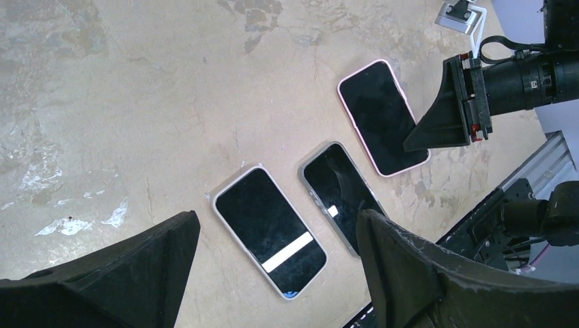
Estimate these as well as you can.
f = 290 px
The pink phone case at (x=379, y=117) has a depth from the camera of 43 cm.
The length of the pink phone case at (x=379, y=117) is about 17 cm.
